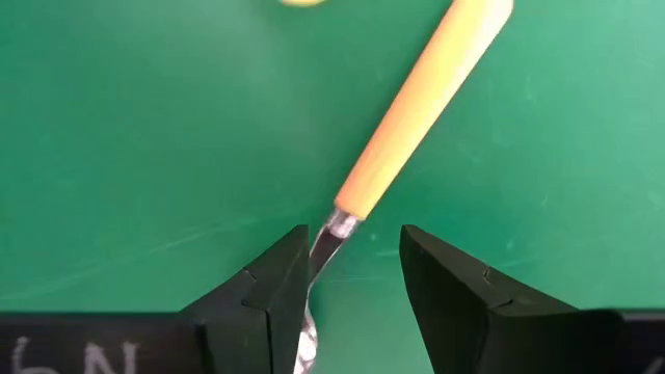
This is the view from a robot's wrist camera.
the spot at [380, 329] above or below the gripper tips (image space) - Below
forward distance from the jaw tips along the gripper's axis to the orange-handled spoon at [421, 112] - 2 cm
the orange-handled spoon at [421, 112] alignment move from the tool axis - Right 2 cm / up 4 cm
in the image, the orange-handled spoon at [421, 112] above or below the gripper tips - Above
